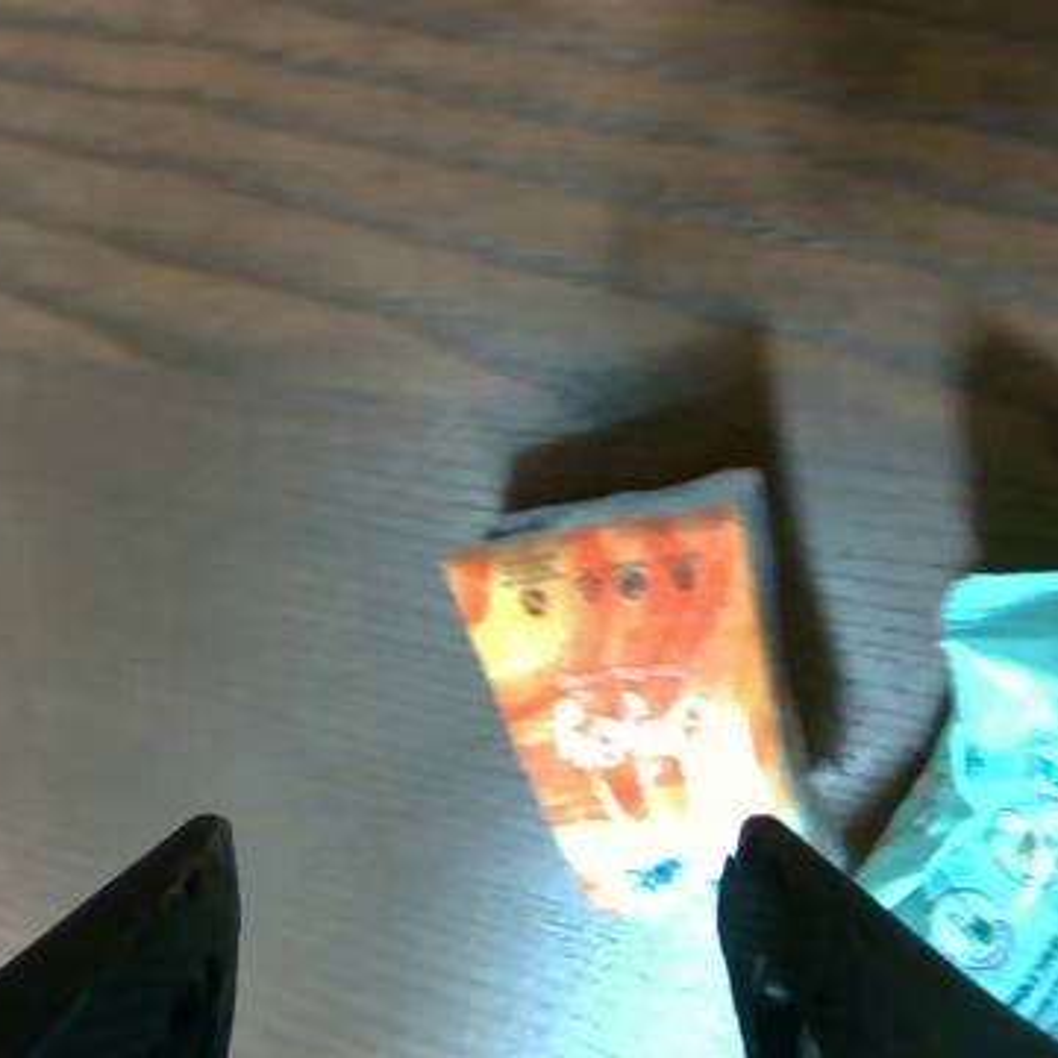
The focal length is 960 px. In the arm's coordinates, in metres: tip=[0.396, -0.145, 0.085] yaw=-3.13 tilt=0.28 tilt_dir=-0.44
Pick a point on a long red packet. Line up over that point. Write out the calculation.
Long red packet: at (609, 592)
Spot straight below the gripper: (568, 624)
Gap right in the picture: about 0.006 m
Gap up in the picture: about 0.006 m
Picture right, in the arm's axes = (cos(yaw), sin(yaw)) = (cos(-3.13), sin(-3.13)) = (-1.000, -0.012)
Picture up, in the arm's axes = (-sin(yaw), cos(yaw)) = (0.012, -1.000)
Move = gap right * picture right + gap up * picture up = 0.006 * (-1.000, -0.012) + 0.006 * (0.012, -1.000) = (-0.006, -0.006) m
Target = tip + move = (0.396, -0.145) + (-0.006, -0.006) = (0.390, -0.151) m
Length of the move = sqrt((-0.006)^2 + (-0.006)^2) = 0.008 m
Lined up before moving (within 0.02 m)? 0.008 < 0.02, so yes
